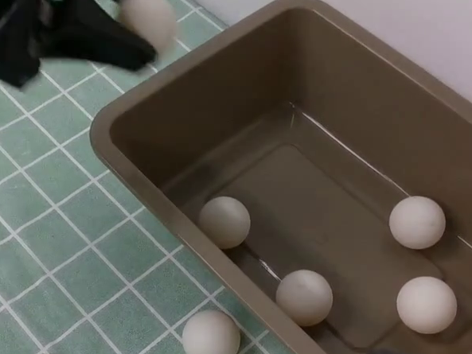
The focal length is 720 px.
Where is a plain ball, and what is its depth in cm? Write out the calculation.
Position in the image: (425, 303)
Opposite edges: (397, 305), (456, 305)
Size in the image = 456 - 397 = 59 px
Physical size ~ 3.9 cm
Depth = focal length * physical size / size in the image = 720 * 3.9 / 59 = 47.6 cm
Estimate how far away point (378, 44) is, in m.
0.54
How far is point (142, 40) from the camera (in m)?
0.43
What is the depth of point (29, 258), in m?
0.56
